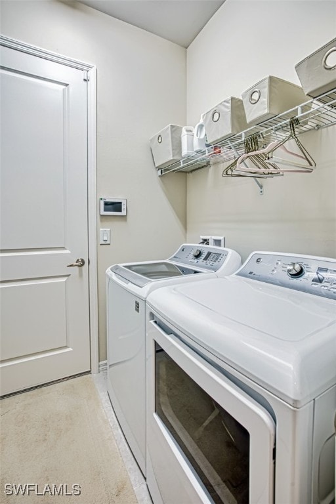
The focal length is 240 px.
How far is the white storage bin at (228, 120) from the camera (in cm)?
128.8
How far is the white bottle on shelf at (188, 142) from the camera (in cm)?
168.2
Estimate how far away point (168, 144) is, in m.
1.845
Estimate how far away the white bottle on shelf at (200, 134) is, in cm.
158.3
